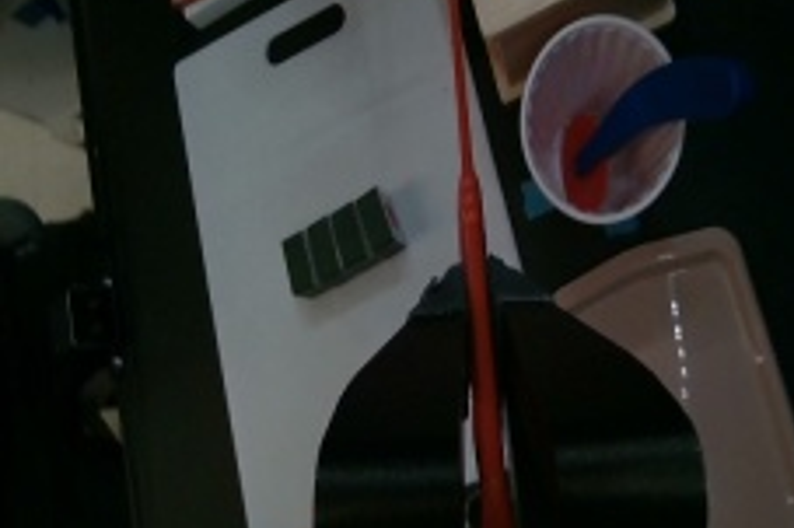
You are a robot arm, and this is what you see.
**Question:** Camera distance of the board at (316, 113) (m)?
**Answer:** Approximately 0.509 m.

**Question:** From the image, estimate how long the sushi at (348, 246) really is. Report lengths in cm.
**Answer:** It's about 9.5 cm long.

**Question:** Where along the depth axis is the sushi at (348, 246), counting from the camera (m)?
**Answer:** Maybe 0.444 m.

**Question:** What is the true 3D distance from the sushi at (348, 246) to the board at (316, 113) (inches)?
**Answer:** Roughly 4.7 in in a straight line.

